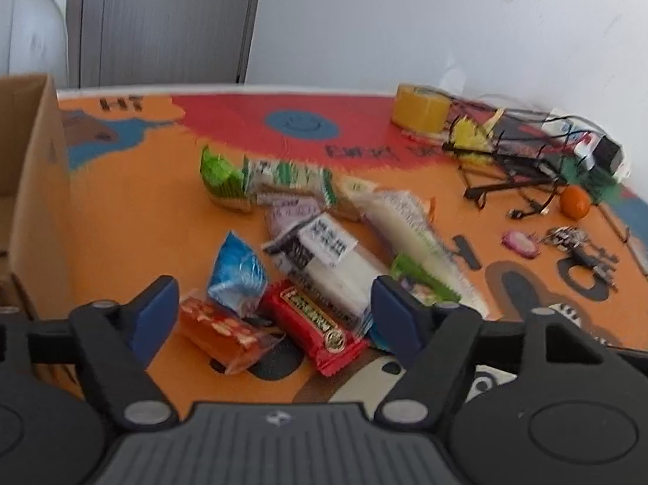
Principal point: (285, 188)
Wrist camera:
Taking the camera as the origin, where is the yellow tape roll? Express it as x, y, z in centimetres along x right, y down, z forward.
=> (20.1, -9.8, 57.8)
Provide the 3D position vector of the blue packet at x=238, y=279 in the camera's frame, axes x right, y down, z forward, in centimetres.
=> (-2.1, 5.6, 24.5)
